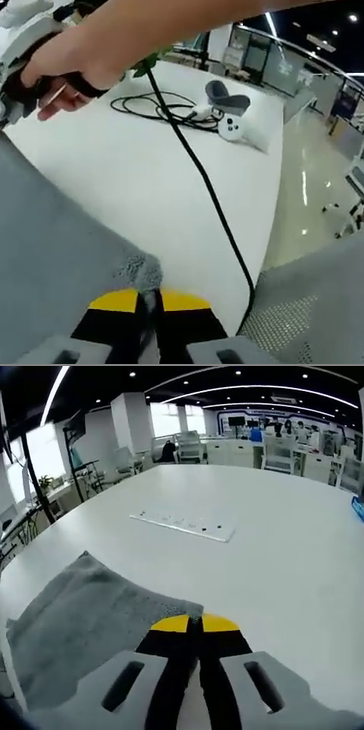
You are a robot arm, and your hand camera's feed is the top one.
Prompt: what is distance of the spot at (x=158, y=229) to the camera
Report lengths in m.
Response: The depth is 0.244 metres.

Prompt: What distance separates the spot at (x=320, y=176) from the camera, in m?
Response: Its depth is about 2.611 metres.

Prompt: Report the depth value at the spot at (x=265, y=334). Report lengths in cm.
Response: It's about 16.0 centimetres away.

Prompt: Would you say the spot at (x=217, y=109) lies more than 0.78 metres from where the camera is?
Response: No.

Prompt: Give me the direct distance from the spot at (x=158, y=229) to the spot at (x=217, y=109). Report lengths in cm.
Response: It comes to 48.3 centimetres.

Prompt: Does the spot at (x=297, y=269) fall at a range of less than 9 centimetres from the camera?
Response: No.

